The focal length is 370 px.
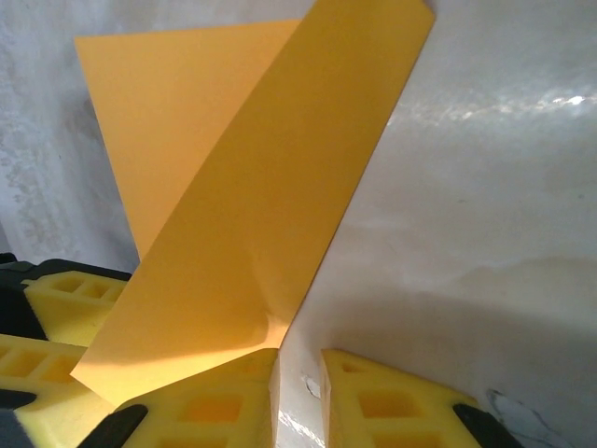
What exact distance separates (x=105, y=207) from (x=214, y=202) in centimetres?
13.0

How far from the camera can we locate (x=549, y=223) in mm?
49

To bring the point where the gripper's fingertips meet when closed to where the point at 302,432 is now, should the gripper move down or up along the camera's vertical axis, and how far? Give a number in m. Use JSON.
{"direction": "down", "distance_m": 0.027}

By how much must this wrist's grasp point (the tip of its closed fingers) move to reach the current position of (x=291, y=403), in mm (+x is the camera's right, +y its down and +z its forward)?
(-3, 18, 17)

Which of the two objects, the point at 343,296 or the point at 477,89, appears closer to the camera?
the point at 477,89

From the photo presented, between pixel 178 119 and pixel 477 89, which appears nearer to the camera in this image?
pixel 477 89

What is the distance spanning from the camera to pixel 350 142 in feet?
0.21

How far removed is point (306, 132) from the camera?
63mm

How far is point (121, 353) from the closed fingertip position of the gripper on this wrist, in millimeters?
46

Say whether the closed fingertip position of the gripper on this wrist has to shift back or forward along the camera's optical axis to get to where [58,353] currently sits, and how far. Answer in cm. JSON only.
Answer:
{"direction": "forward", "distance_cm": 1.8}

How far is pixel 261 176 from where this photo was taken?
0.226 ft

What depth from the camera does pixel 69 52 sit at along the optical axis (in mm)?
150

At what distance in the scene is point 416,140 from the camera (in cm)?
5.9

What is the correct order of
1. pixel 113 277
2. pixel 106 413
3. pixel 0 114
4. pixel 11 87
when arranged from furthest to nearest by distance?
pixel 0 114, pixel 11 87, pixel 113 277, pixel 106 413

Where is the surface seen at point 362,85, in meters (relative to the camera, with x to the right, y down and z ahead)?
(0.010, -0.023, 0.059)

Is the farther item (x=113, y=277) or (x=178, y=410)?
(x=113, y=277)

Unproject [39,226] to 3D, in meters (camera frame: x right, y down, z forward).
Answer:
(-0.232, -0.001, 0.325)

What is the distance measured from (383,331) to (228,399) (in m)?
0.03

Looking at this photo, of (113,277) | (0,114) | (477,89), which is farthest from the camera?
(0,114)

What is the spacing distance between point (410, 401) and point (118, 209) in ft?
0.48

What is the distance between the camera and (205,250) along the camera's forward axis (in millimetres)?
78

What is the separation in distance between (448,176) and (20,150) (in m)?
0.33

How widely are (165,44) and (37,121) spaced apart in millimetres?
176

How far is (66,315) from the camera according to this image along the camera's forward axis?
0.457 feet

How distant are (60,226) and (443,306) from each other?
0.28m

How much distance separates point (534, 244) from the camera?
5.1 cm

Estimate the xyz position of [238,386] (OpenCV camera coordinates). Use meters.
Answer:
(-0.012, 0.031, 0.070)
